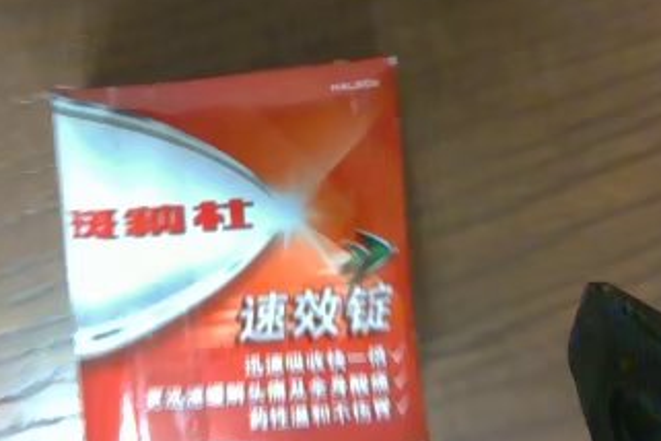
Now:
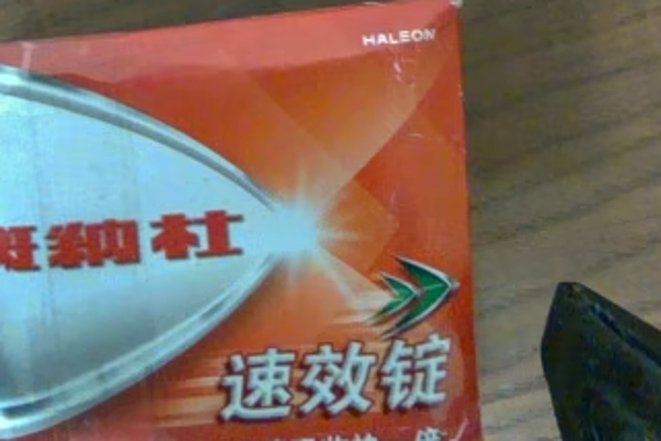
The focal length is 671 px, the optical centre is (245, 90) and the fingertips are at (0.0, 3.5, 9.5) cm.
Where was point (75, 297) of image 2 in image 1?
[141, 257]
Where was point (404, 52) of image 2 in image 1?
[358, 95]
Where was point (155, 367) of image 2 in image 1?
[195, 305]
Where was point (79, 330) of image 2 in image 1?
[144, 280]
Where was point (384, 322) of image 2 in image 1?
[346, 273]
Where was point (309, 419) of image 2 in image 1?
[298, 340]
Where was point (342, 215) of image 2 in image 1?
[319, 202]
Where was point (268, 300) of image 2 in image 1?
[270, 258]
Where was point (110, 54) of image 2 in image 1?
[168, 96]
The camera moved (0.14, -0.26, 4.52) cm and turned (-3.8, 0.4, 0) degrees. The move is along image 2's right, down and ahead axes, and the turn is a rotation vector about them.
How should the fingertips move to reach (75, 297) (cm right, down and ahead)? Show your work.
In image 1: (141, 257)
Lens distortion: small
Corrected for the turn = (141, 257) rotated by (3.8, -0.4, 0) degrees = (138, 211)
Disparity in y = 211 - 297 = -86 px
Pixels from centre = 211 - 90 = 121 px
Depth = (focal length * move down - pixels from centre * move ahead) / disparity = (671 * (-0.26) - 121 * 4.52) / (-86) = (-174.46 - 546.92) / (-86) = -721.38 / (-86) = 8.4 cm
Right of the camera = (x - centre x) * depth / focal length = (75 - 245) * 8.4 / 671 = -2.1 cm
Down from the camera = (y - centre y) * depth / focal length = (297 - 90) * 8.4 / 671 = 2.6 cm
Offset = (right, down, depth) - fingertips = (-2.1, 2.6, 8.4) - (0.0, 3.5, 9.5) = (-2.1, -0.9, -1.1) cm
Would closing now pinch that exact spot? maybe
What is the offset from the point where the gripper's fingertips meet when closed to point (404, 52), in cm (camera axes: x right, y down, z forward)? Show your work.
In image 1: (358, 95)
Lens distortion: small
Corrected for the turn = (358, 95) rotated by (3.8, -0.4, 0) degrees = (353, 50)
Disparity in x = 353 - 404 = -51 px
Pixels from centre = 353 - 245 = 108 px
Depth = (focal length * move right - pixels from centre * move ahead) / disparity = (671 * 0.14 - 108 * 4.52) / (-51) = (93.94 - 488.16) / (-51) = -394.22 / (-51) = 7.7 cm
Right of the camera = (x - centre x) * depth / focal length = (404 - 245) * 7.7 / 671 = 1.8 cm
Down from the camera = (y - centre y) * depth / focal length = (52 - 90) * 7.7 / 671 = -0.4 cm
Offset = (right, down, depth) - fingertips = (1.8, -0.4, 7.7) - (0.0, 3.5, 9.5) = (1.8, -3.9, -1.8) cm
Would closing now pinch that exact spot? no
